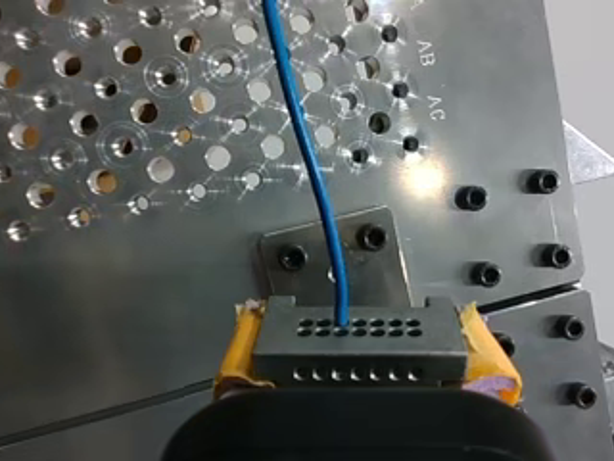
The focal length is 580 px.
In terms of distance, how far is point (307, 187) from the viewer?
0.696 ft

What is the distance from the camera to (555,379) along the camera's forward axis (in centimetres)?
22.8

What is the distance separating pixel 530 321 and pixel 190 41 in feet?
0.543

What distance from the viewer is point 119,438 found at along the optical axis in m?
0.213

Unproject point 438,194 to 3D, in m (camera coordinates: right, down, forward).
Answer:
(0.050, -0.014, 0.218)

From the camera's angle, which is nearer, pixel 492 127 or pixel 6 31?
pixel 6 31

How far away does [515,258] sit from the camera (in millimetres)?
223

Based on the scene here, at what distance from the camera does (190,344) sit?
0.213 m

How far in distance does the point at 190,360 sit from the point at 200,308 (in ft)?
0.064

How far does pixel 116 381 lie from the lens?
0.211 metres

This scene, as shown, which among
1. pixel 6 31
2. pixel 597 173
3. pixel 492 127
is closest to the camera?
pixel 6 31

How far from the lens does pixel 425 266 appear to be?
220 millimetres

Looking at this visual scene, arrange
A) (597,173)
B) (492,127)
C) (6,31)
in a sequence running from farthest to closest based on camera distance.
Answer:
(597,173) > (492,127) > (6,31)

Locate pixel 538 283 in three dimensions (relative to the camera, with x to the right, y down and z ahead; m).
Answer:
(0.092, 0.021, 0.225)

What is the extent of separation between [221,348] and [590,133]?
180mm

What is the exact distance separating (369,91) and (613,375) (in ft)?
0.556

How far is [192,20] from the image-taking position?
20.3cm

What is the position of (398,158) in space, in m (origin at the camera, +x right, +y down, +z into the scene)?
(0.034, -0.027, 0.215)

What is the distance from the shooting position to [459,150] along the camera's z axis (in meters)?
0.217

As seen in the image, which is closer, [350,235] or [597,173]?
[350,235]

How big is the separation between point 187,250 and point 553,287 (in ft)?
0.477

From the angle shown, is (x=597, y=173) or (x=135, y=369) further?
(x=597, y=173)

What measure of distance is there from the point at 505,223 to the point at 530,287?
0.028 m
